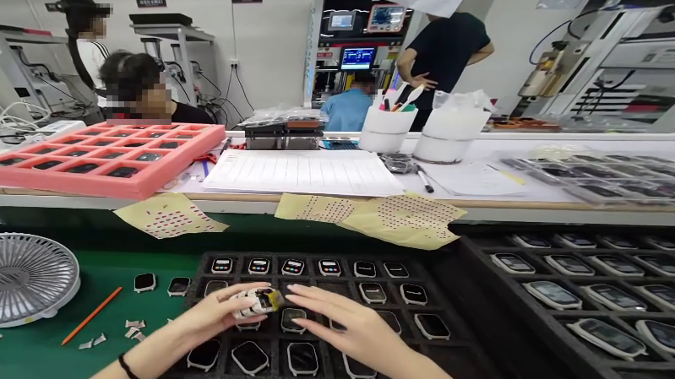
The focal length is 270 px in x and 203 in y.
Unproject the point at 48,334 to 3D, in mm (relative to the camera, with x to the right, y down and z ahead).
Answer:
(-449, 300, 282)

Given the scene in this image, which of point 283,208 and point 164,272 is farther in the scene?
point 164,272

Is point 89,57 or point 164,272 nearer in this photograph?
point 164,272

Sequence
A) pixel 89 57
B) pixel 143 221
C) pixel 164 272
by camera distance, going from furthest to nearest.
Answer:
pixel 89 57, pixel 164 272, pixel 143 221

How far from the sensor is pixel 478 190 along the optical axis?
48.1 centimetres

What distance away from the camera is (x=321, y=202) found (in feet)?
1.335

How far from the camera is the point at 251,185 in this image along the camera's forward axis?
40.0 centimetres

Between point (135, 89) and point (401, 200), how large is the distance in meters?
0.937

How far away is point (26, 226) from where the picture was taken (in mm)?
839

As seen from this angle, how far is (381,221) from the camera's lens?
45.1cm

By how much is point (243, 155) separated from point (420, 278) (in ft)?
1.497

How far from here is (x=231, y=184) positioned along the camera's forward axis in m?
0.391

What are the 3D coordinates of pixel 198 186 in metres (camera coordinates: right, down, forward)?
(-0.206, -0.011, 0.373)

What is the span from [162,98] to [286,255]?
973 mm

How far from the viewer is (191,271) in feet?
1.528

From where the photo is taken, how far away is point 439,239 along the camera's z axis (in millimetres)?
493

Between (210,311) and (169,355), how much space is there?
0.260 feet

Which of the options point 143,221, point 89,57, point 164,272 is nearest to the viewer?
point 143,221

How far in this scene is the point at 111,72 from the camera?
82.2 cm

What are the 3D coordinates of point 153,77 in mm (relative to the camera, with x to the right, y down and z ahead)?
(-643, -535, 901)

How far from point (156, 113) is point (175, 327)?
101.4cm

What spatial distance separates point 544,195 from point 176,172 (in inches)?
22.13
